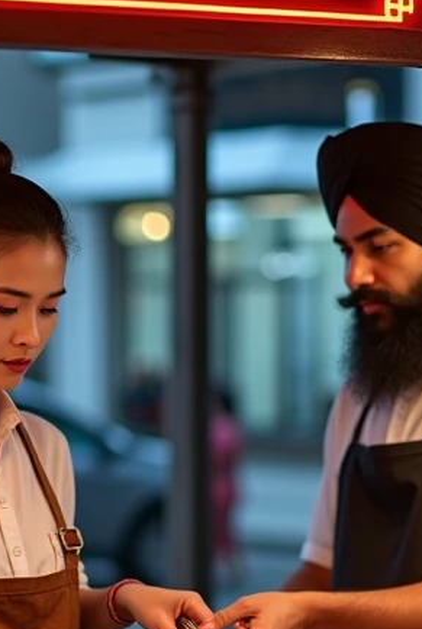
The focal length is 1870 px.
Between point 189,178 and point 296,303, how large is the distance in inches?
803

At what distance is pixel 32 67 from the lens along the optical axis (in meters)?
28.6

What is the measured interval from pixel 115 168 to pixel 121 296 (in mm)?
2535

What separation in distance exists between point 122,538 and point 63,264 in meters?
12.4

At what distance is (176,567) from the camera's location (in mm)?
6122

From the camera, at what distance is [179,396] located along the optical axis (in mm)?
6179

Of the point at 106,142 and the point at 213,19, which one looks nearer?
the point at 213,19

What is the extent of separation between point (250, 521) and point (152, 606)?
20315mm

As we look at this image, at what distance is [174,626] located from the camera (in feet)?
11.6

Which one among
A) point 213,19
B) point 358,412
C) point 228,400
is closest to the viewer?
point 213,19

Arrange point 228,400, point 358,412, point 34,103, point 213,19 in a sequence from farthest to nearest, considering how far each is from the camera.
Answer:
point 34,103 > point 228,400 > point 358,412 > point 213,19

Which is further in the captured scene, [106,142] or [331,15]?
[106,142]

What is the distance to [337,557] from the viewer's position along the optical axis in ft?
14.5

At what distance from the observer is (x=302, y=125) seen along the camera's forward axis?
23.8 metres

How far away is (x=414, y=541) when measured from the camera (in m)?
4.14

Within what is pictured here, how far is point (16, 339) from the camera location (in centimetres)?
340

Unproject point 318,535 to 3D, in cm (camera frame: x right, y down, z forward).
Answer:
(27, 55, 466)

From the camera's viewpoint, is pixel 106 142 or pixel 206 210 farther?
pixel 106 142

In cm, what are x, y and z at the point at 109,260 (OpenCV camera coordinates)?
(-151, -80, 2781)

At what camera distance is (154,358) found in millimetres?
28239

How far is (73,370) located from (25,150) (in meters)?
3.40

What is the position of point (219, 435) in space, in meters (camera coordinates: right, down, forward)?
(0.08, 1.08, 16.64)

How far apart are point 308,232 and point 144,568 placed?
412 inches
